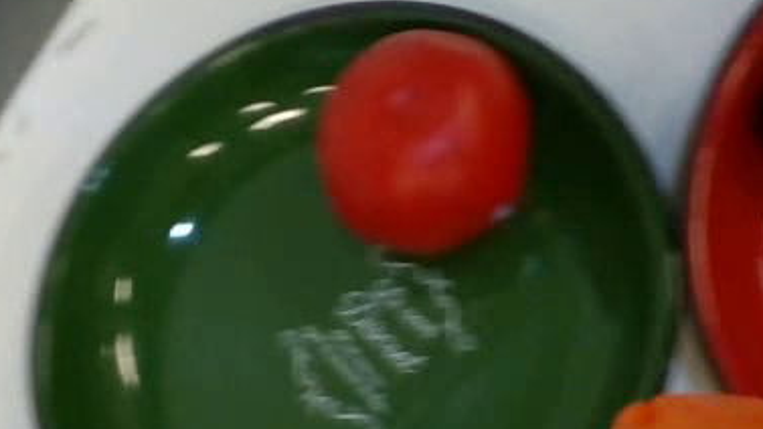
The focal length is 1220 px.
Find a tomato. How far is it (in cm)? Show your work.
Position in the image: (421, 140)
Opposite edges: (424, 31), (424, 253)
Apparent span = 253 - 31 = 222 px
Physical span ≈ 7.2 cm
Distance from the camera = focal length * physical span / apparent span = 1220 * 7.2 / 222 = 39.6 cm
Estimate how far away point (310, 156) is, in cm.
45.5
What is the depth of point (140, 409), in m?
0.44
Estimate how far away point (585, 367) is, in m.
0.42
